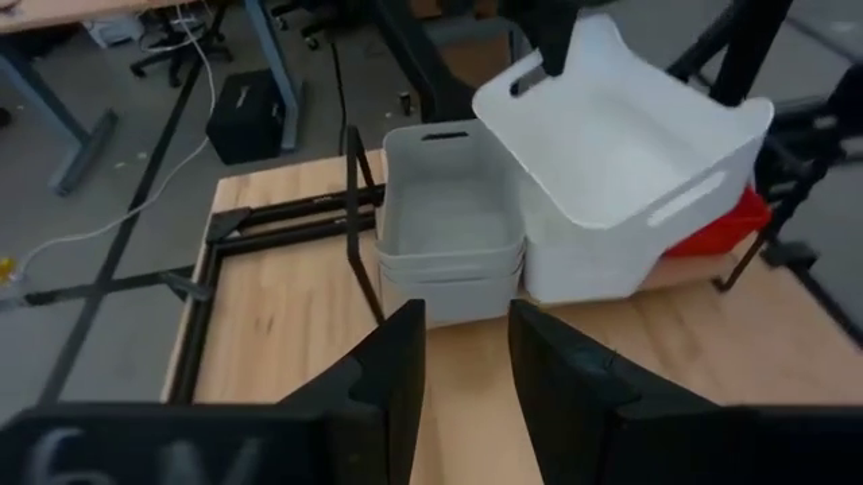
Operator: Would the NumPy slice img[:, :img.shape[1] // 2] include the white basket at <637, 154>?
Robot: No
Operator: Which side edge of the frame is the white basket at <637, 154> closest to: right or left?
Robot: Right
